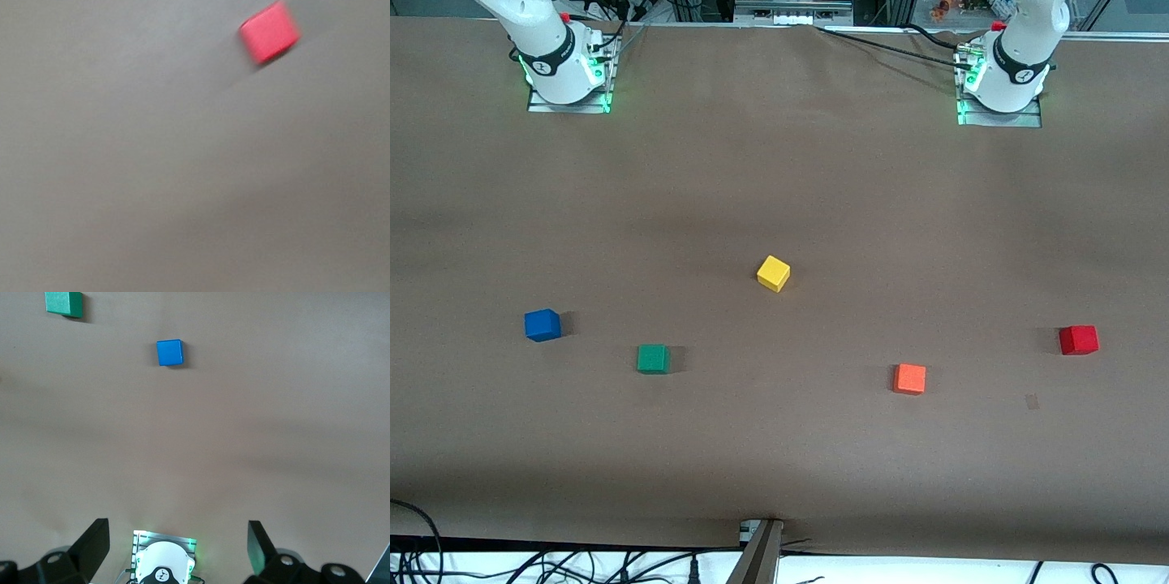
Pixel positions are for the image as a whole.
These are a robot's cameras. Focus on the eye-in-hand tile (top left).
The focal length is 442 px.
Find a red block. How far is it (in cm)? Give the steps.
Pixel: (271, 33)
Edges: (257, 14), (281, 52)
Span in pixels = sqrt((281 - 257)**2 + (52 - 14)**2) = 45 px
True span ~ 5.2 cm
Distance from the camera = focal length * true span / span in pixels = 442 * 5.2 / 45 = 51.1 cm
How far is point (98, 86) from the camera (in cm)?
55.5
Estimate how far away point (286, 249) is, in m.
0.59
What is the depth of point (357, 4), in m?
0.52
